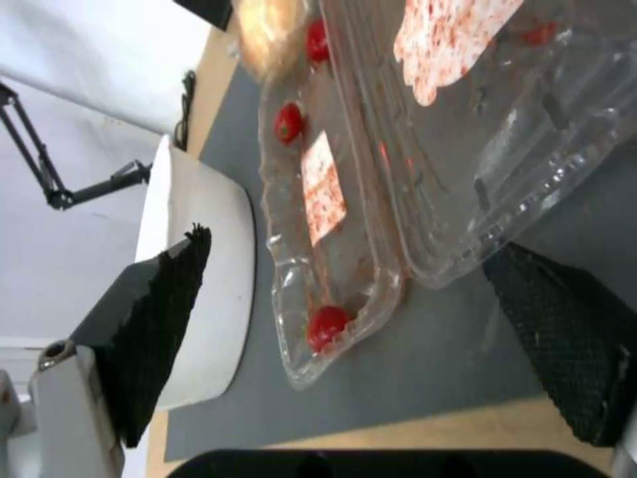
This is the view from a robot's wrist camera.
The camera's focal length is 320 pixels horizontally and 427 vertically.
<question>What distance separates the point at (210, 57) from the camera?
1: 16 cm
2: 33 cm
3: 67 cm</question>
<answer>3</answer>
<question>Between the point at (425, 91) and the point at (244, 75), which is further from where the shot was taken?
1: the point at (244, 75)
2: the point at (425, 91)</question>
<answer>1</answer>
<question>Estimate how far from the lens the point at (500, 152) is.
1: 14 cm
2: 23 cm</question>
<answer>1</answer>
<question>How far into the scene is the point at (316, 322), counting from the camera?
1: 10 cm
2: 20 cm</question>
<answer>2</answer>
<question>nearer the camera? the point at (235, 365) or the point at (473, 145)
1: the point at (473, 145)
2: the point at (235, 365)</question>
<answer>1</answer>
